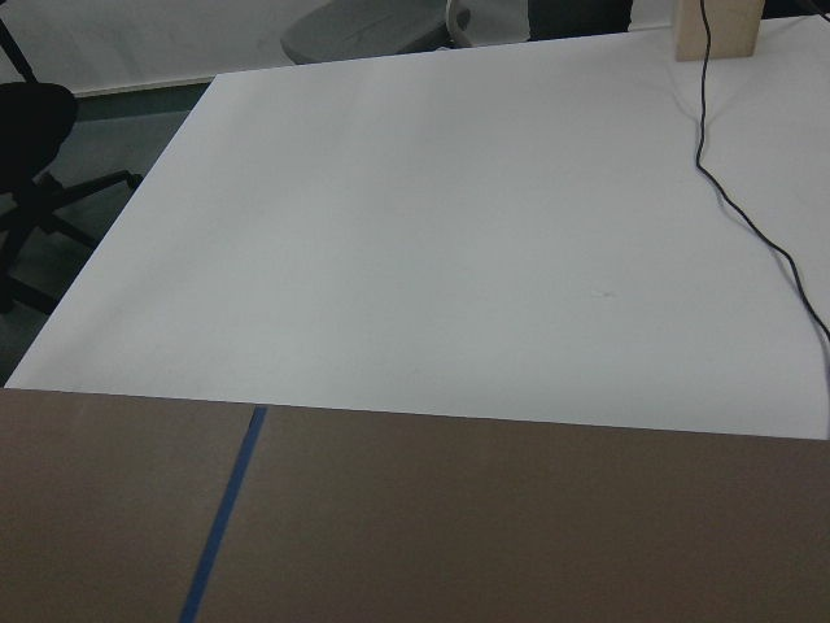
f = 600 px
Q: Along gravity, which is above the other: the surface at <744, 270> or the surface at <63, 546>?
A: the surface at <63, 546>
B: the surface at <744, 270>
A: A
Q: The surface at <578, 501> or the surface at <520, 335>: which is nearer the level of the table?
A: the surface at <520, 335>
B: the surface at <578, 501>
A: A
